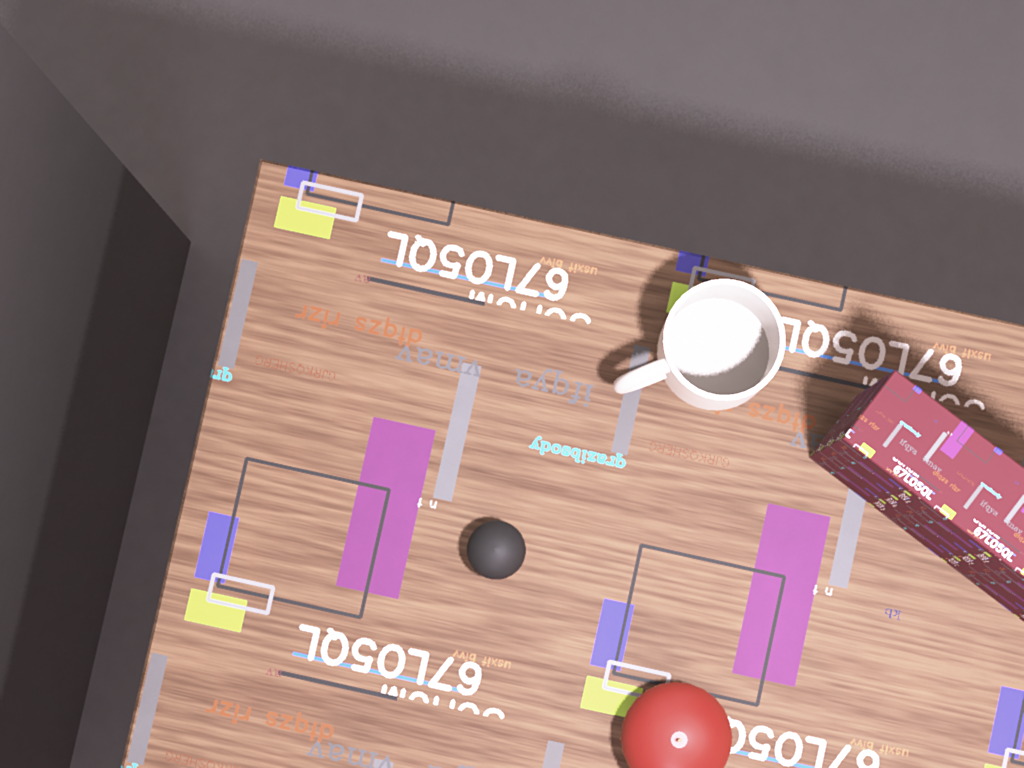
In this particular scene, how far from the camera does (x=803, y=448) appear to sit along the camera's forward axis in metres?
1.944

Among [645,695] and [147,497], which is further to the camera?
[147,497]

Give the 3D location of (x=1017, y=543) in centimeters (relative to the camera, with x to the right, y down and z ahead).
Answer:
(30.5, 9.6, 173.4)

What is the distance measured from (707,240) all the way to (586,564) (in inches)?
31.71

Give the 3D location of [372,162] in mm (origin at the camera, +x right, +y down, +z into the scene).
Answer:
(-131, -208, 2697)

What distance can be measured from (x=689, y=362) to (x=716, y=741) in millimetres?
259

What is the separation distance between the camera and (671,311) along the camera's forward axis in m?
1.862

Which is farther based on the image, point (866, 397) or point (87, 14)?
point (87, 14)

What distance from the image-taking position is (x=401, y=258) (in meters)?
1.956

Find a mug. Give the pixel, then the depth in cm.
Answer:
[715,347], 194.6 cm

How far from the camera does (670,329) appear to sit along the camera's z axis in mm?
1947

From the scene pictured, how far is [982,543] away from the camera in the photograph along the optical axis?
1.734 meters

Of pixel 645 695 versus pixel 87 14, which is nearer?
pixel 645 695

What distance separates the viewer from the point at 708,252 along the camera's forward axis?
268.9 centimetres

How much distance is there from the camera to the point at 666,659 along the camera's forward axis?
1.933 m

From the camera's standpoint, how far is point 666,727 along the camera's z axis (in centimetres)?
186.3

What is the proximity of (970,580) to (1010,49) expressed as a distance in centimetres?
90.7

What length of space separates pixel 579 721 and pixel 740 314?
29.6 centimetres
